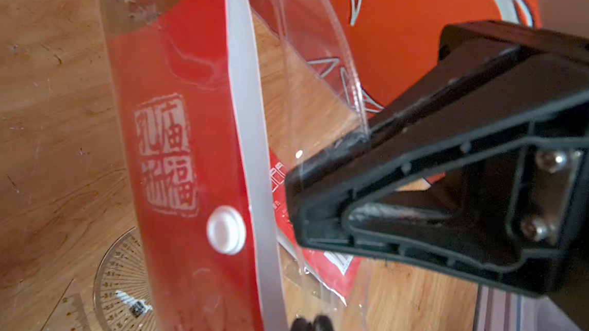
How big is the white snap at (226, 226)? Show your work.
True size ≈ 1.4 cm
Edge pixels: (226, 205), (226, 254)
Apparent size = 254 - 205 = 49 px
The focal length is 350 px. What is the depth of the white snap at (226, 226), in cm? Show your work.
Depth = focal length × true size / apparent size = 350 × 1.4 / 49 = 10.0 cm
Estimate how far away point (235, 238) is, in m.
0.098
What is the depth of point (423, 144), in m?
0.094
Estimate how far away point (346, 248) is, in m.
0.102
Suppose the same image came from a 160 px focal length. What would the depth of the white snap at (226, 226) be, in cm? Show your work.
Depth = focal length × true size / apparent size = 160 × 1.4 / 49 = 4.6 cm
